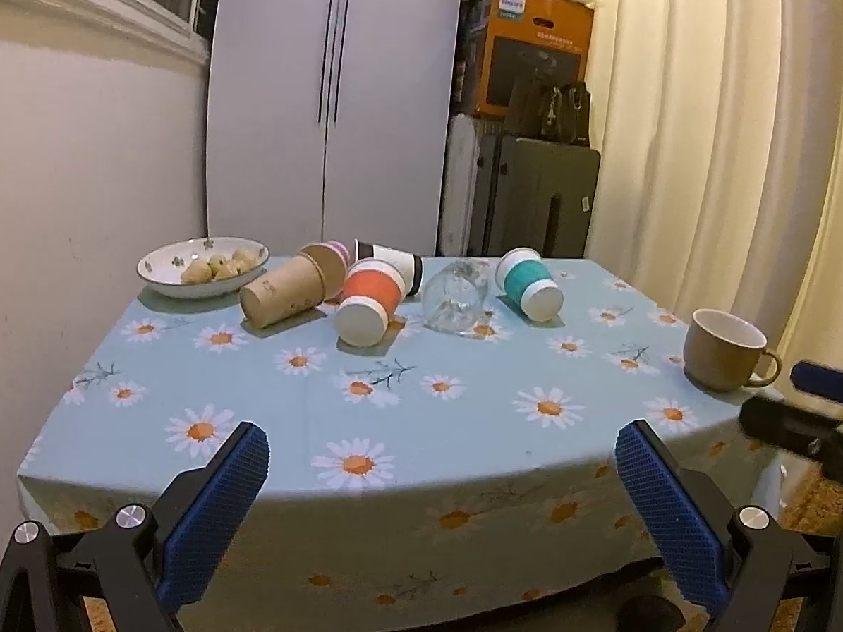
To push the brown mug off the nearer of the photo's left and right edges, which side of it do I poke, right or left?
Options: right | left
left
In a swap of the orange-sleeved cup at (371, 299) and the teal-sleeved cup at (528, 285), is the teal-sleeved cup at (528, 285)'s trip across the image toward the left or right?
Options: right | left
left
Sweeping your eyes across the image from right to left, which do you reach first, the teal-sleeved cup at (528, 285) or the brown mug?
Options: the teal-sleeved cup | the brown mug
the brown mug
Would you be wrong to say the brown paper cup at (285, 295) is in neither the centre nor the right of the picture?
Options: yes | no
no
